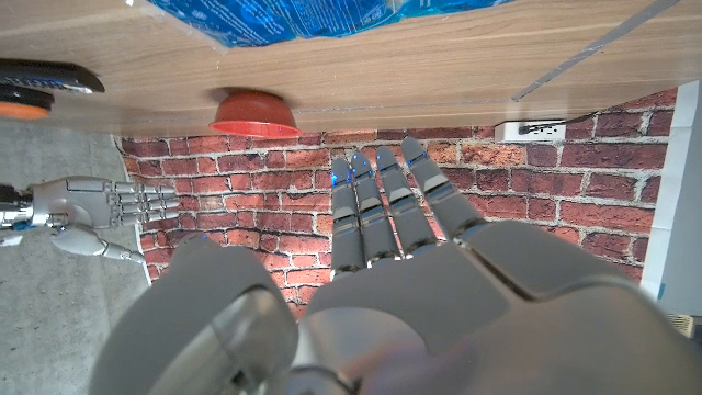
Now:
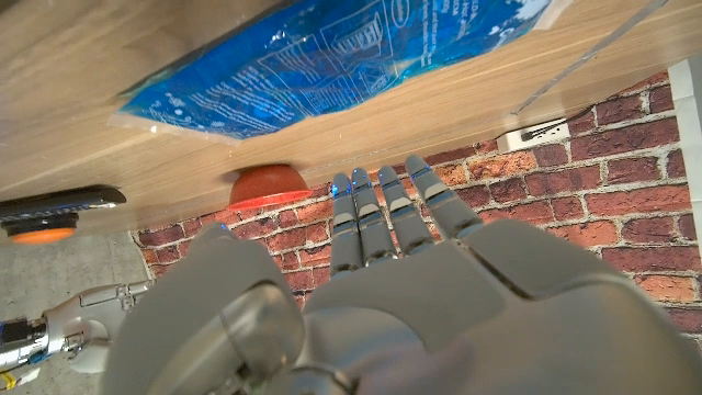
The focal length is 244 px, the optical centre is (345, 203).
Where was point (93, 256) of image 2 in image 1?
[71, 150]
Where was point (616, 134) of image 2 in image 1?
[608, 148]
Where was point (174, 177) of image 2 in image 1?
[158, 78]
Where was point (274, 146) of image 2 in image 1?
[265, 68]
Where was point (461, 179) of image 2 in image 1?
[451, 158]
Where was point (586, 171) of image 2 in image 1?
[569, 178]
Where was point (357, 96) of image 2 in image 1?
[349, 22]
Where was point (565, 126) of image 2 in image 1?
[563, 128]
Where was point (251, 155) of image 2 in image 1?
[240, 73]
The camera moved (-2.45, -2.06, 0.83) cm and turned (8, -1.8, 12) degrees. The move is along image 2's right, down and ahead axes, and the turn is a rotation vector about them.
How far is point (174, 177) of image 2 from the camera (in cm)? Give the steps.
In image 1: (158, 78)
Lens distortion: small, but non-square pixels can throw off triangulation
Estimated depth ≈ 37.2 cm
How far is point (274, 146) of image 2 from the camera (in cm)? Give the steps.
In image 1: (265, 68)
Lens distortion: small, but non-square pixels can throw off triangulation
Estimated depth ≈ 33.7 cm
